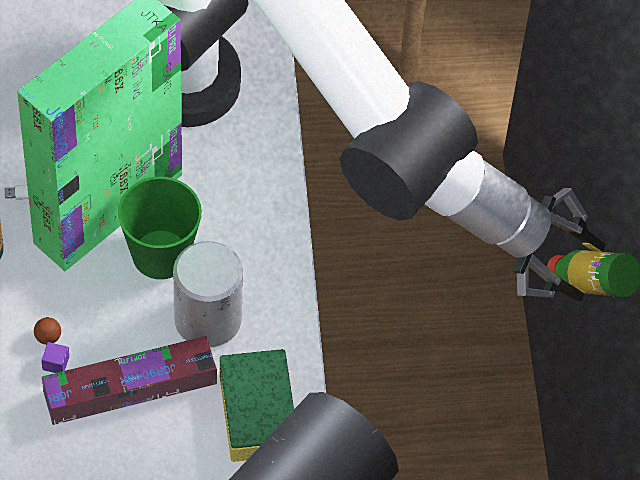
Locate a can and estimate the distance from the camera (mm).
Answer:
(208, 292), 2750 mm

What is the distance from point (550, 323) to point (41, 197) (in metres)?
0.955

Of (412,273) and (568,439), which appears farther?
(412,273)

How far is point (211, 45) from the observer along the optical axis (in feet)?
9.487

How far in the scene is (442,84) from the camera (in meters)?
3.921

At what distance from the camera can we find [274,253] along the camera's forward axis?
9.533ft

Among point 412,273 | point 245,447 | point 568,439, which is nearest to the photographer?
point 245,447

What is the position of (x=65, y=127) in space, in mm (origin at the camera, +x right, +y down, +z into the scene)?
(-259, -114, 2656)

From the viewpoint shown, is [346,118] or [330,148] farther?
[330,148]

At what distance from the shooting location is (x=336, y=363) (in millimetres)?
3670

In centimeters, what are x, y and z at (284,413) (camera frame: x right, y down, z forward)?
(-3.8, 18.3, 276.1)

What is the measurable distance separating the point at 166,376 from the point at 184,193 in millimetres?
207

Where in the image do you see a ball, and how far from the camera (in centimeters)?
[47, 330], 281.2 centimeters

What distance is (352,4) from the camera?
157.10 inches

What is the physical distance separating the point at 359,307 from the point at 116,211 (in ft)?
2.924

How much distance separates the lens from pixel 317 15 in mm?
2556

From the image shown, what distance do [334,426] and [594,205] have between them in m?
1.031

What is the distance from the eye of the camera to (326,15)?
2557 millimetres

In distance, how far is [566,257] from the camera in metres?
2.717
